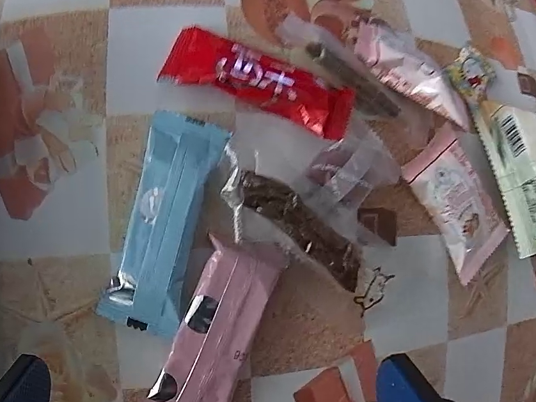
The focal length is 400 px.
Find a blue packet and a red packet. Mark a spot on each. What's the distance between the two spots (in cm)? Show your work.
Blue packet: pixel (160, 220), depth ≈ 16.7 cm
Red packet: pixel (261, 83), depth ≈ 17.2 cm
Offset in the image plane ≈ 7.9 cm
Depth offset = 17.2 - 16.7 = 0.5 cm
Distance = √(offset in the image plane² + depth offset²) = √(7.9² + 0.5²) = 7.9 cm
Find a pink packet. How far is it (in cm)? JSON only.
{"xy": [217, 342], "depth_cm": 17.2}
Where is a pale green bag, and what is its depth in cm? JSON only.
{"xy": [527, 176], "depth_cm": 18.3}
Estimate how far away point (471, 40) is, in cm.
21.1
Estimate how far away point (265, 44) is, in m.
0.186
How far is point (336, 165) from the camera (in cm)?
17.9
